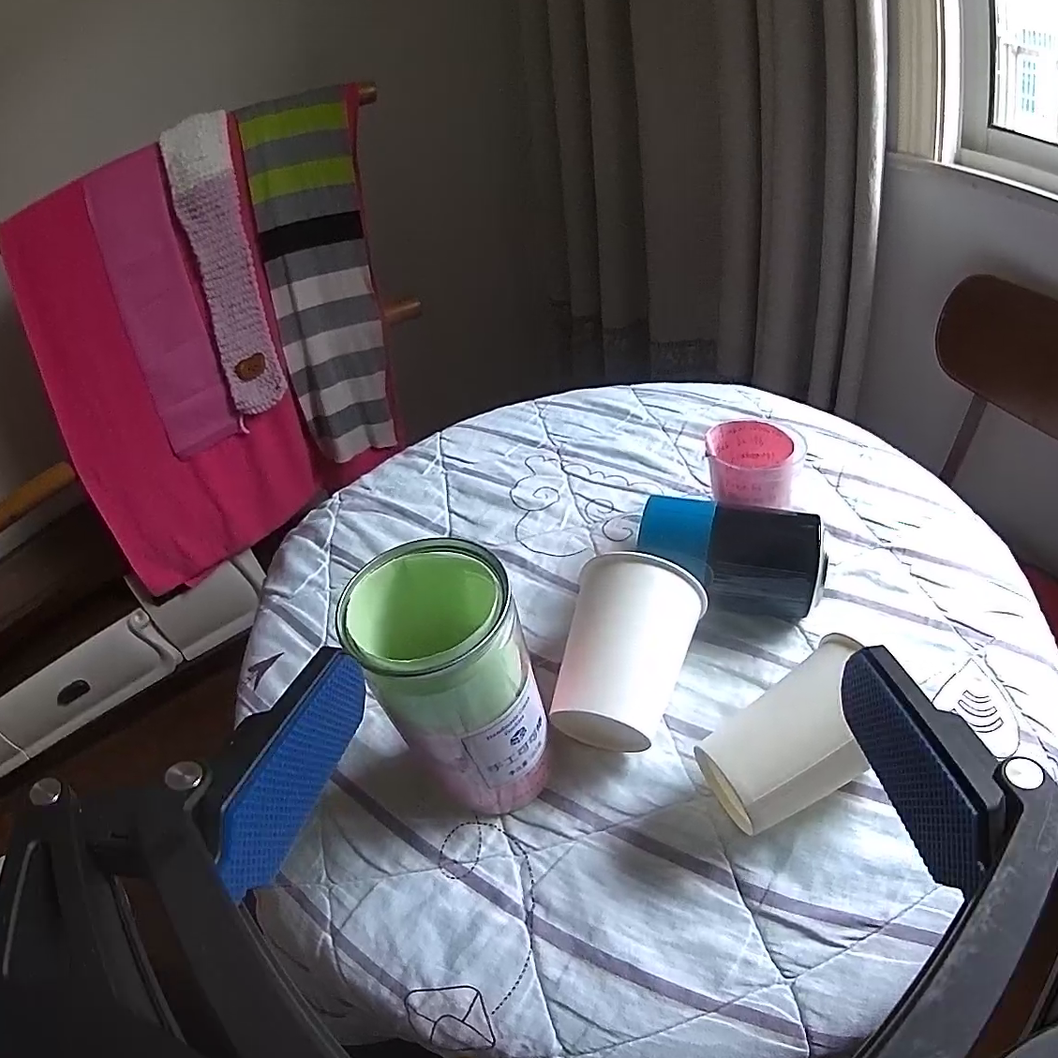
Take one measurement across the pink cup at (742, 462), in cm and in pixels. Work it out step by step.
True span: about 6.0 cm
Endpoints: (708, 461), (799, 465)
Apparent span = sqrt((799 - 708)^2 + (465 - 461)^2) = 91 px
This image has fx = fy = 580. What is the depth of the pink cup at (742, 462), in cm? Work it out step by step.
Distance from the camera = focal length * true span / apparent span = 580 * 6.0 / 91 = 38.2 cm
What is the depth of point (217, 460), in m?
0.91
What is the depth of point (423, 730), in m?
0.20
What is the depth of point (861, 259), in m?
0.76
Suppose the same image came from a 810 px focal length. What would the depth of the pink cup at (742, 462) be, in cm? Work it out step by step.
Distance from the camera = focal length * true span / apparent span = 810 * 6.0 / 91 = 53.4 cm
